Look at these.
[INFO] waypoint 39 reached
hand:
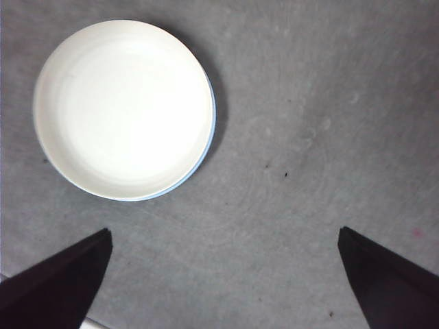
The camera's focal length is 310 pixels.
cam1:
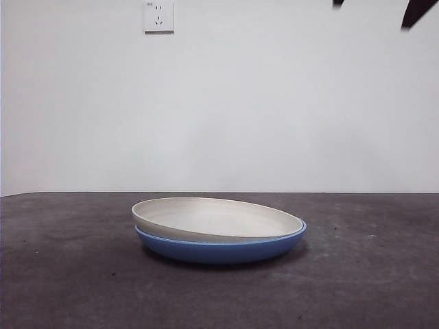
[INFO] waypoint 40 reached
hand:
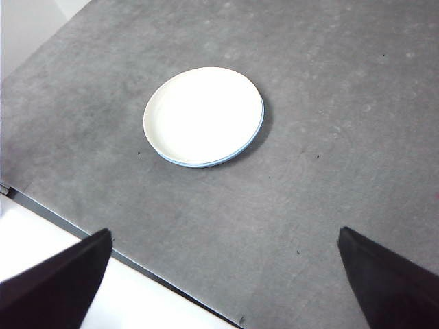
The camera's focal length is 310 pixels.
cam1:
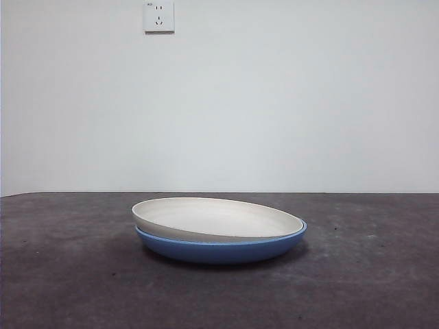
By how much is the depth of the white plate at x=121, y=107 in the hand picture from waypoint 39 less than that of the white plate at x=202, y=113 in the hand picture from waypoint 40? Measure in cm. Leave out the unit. 16.9
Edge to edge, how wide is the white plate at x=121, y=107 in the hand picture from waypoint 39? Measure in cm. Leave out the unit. 21.5
